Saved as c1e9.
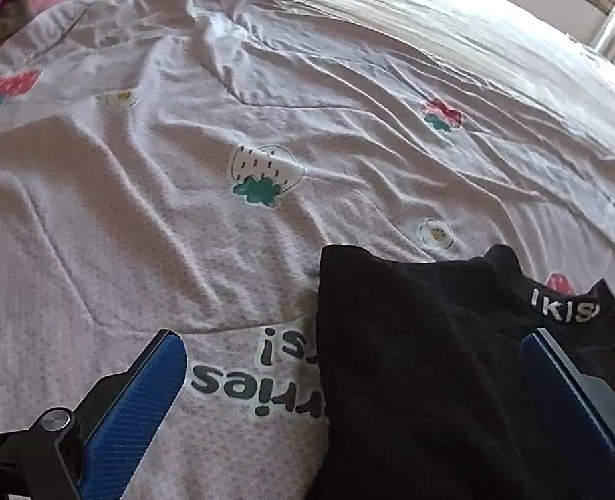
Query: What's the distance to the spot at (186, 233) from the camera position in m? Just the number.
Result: 0.272
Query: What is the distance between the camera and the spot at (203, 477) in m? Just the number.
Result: 0.174
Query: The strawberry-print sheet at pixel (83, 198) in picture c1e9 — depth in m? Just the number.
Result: 0.256
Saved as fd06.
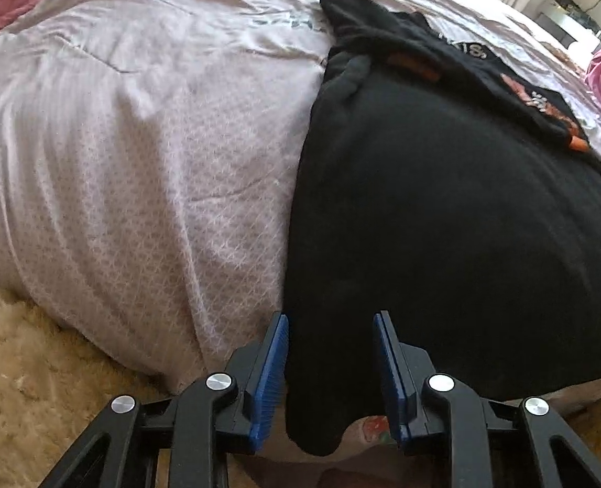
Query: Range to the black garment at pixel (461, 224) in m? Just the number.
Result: 0.154
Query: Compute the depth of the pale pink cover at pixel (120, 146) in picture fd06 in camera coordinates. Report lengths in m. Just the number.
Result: 0.133
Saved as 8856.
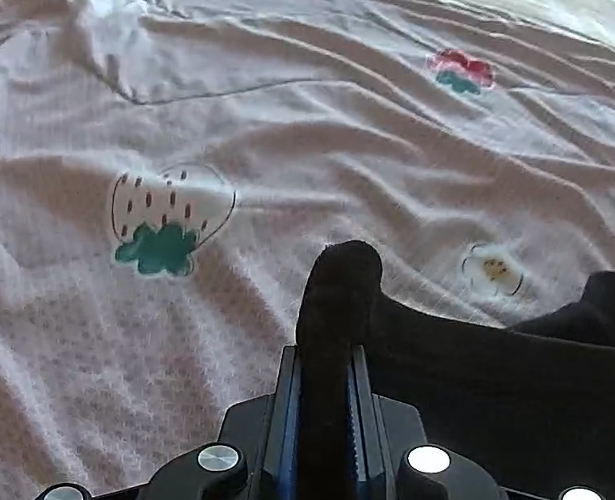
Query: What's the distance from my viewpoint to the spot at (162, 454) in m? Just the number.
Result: 0.144
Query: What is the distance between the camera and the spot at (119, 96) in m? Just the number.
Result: 0.275
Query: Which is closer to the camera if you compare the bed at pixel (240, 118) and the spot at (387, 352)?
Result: spot at (387, 352)
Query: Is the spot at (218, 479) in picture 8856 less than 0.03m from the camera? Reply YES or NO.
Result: NO.
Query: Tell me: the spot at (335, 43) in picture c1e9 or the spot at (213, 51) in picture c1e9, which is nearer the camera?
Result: spot at (213, 51) in picture c1e9
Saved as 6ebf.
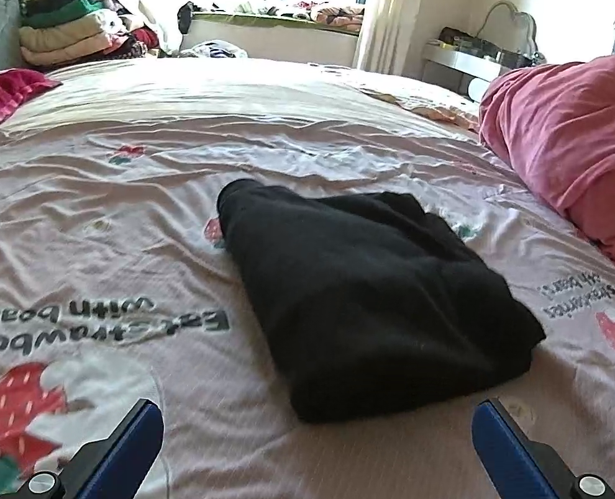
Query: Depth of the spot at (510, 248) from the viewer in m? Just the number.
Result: 0.439
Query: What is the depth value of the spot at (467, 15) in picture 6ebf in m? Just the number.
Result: 2.738
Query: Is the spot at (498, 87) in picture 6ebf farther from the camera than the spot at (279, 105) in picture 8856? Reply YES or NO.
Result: YES.
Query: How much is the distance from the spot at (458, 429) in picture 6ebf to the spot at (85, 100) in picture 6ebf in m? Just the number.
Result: 1.047
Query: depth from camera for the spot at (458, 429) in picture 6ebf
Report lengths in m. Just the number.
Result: 0.214
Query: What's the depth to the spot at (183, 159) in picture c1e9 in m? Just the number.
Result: 0.311
